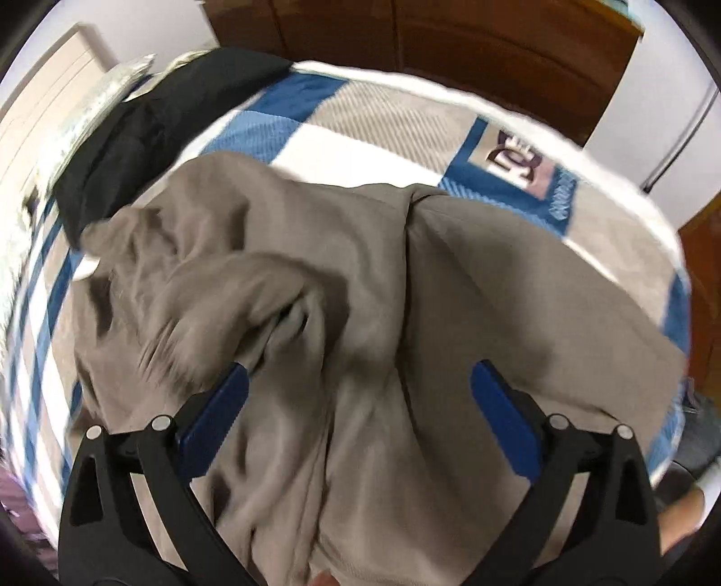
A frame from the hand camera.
Tell me the distance between the camera and the spot at column 136, row 203. I need it in cm. No need to be exact. Answer in JSON.
=> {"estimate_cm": 33}
What is the distance between the camera and the black garment at pixel column 149, row 122, in cm? No need to be exact. Answer in JSON.
=> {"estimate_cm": 28}
What's the depth to the large grey-brown zip-up fleece jacket at pixel column 451, row 289, in cm? No need to be exact. Answer in JSON.
=> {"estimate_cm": 19}
dist the large grey-brown zip-up fleece jacket at pixel column 451, row 289 to the black garment at pixel column 149, row 122, in cm? No need to be exact. Answer in JSON.
=> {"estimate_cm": 48}
camera distance: the spot at column 161, row 226 less than the spot at column 583, row 384? Answer in JSON.
=> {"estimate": false}
Which of these is closer to the viewer: the spot at column 382, row 59 or the spot at column 270, row 87? Answer in JSON.
=> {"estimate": "spot at column 270, row 87"}
